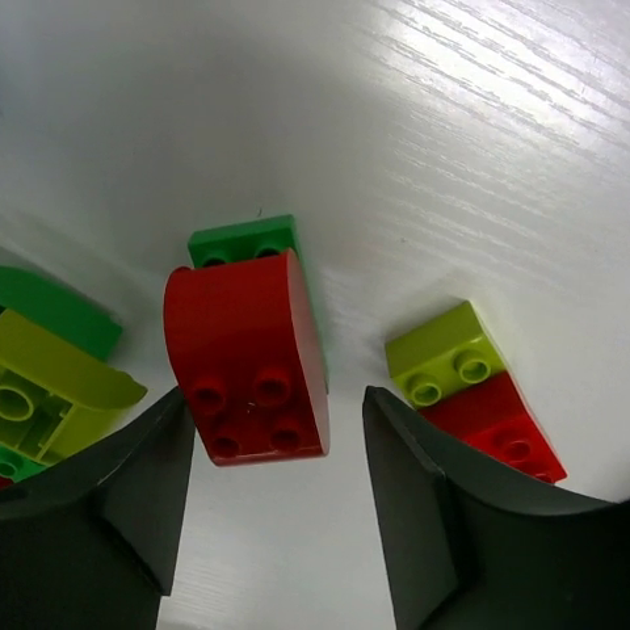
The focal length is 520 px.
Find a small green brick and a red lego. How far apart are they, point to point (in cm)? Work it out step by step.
Small green brick: at (442, 357), depth ≈ 15.4 cm
Red lego: at (242, 337), depth ≈ 12.2 cm
Gap across the image ≈ 5.8 cm
Depth gap = 15.4 - 12.2 = 3.2 cm
Total distance = √(gap across the image² + depth gap²) = √(5.8² + 3.2²) = 6.6 cm
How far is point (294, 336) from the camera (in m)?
0.121
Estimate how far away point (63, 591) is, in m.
0.062
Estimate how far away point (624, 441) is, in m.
0.192
